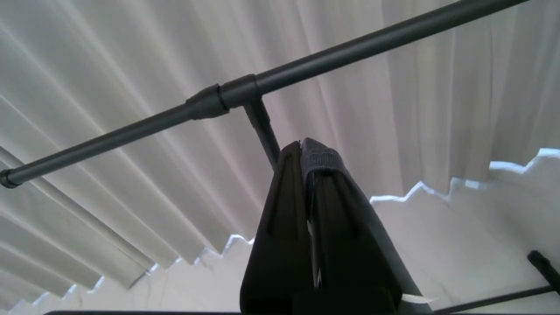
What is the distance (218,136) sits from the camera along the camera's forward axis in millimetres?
1104

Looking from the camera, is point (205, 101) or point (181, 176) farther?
point (181, 176)

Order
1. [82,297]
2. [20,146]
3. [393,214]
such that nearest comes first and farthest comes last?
1. [20,146]
2. [393,214]
3. [82,297]

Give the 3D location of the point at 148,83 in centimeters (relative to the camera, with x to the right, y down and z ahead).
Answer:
(-42.6, -24.6, 92.8)

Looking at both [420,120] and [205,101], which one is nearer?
[205,101]

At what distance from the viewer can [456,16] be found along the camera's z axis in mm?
262

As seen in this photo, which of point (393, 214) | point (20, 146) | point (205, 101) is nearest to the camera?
point (205, 101)

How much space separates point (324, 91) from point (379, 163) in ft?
1.573

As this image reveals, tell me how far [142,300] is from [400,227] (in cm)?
136.5

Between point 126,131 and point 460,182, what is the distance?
1.484 m

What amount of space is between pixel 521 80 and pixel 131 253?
1.885 metres

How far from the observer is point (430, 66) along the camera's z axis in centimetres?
98.0

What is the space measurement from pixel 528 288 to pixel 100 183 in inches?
65.04

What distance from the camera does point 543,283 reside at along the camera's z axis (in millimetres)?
1003

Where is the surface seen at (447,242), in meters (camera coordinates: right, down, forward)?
(0.720, 0.360, 1.203)

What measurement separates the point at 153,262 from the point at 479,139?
1.718m

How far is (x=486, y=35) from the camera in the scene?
2.974 feet

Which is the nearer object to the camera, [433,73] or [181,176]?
[433,73]

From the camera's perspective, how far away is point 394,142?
3.901 ft

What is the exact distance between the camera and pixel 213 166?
1221mm

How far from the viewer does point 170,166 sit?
120.1 cm

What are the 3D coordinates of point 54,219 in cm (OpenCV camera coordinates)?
(-101.3, 27.5, 127.3)

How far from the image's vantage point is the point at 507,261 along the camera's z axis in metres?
1.085
